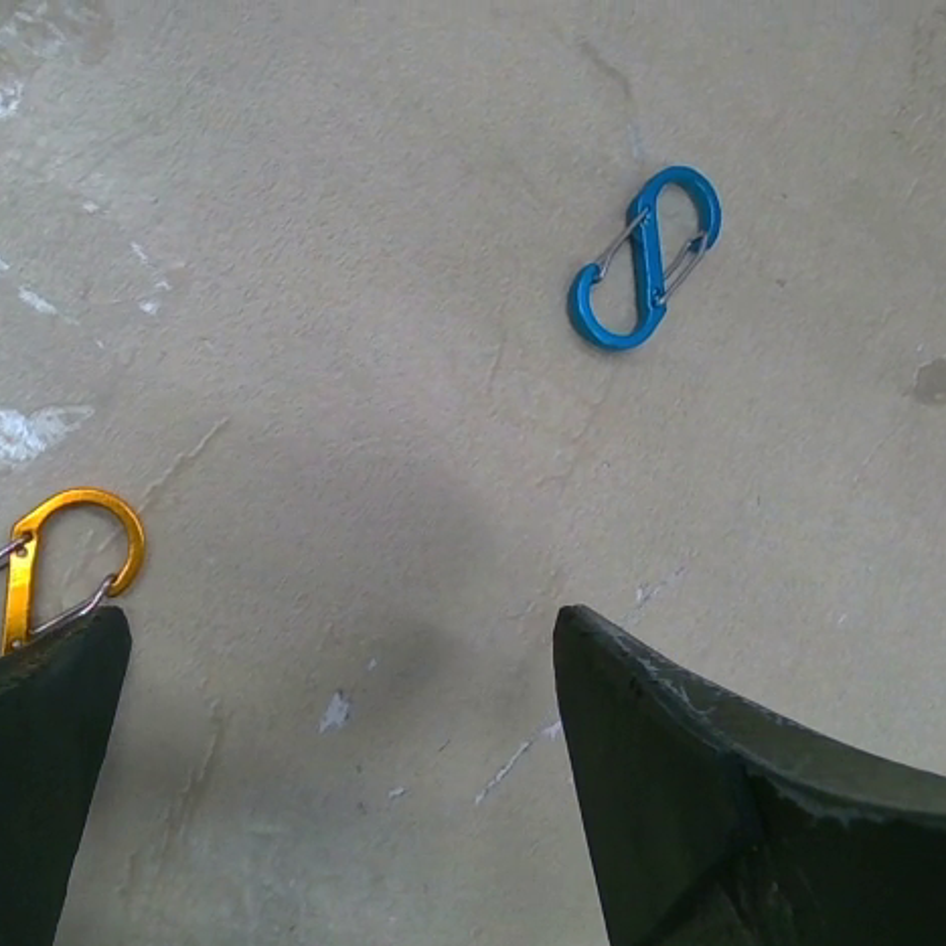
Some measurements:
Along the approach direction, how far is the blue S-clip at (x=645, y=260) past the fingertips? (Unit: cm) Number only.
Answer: 8.3
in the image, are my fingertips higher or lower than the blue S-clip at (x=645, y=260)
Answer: lower
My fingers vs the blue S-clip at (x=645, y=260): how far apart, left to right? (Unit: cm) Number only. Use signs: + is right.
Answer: 7.1
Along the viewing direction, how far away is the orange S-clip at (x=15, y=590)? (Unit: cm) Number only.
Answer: 14.6
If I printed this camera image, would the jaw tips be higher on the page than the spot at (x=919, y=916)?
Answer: yes
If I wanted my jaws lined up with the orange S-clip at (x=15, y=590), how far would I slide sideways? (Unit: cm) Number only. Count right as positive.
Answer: -6.0
